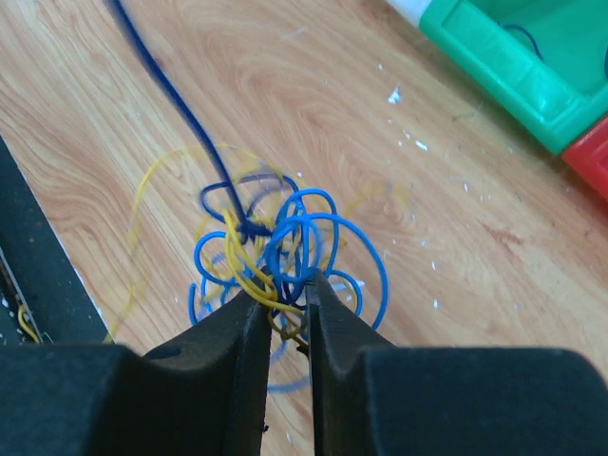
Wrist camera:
### Quick one: depth of the spot at (162, 394)? Answer in a sentence.
The spot at (162, 394) sits 4.5 centimetres from the camera.

### How far is the spot at (500, 191) from where the picture was taken? Answer in a sentence.
From the viewpoint of this photo, the spot at (500, 191) is 23.9 centimetres away.

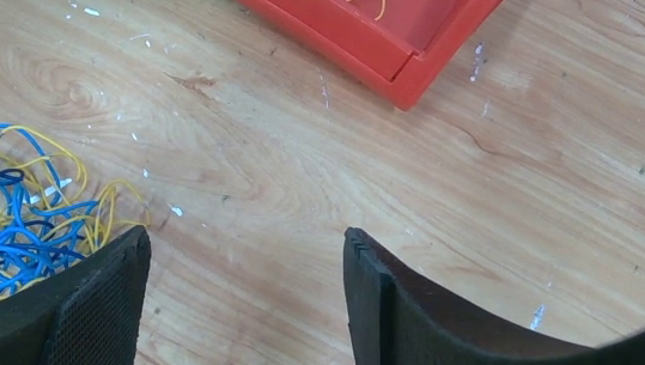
### Quick one: depth of the spot at (206, 293)? Answer in a sentence.
The spot at (206, 293) sits 25.3 centimetres from the camera.

### How far is the spot at (111, 303) from where the picture was taken? Answer in a sentence.
From the viewpoint of this photo, the spot at (111, 303) is 10.6 centimetres away.

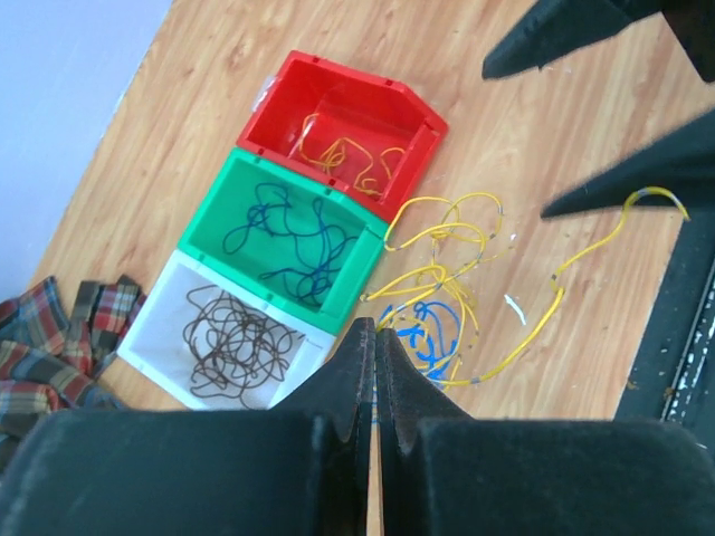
### Quick one: depth of the spot at (223, 104)? Answer in a sentence.
The spot at (223, 104) sits 62.6 centimetres from the camera.

### How far is the spot at (70, 321) from where the picture was taken? Answer in a sentence.
From the viewpoint of this photo, the spot at (70, 321) is 60.5 centimetres away.

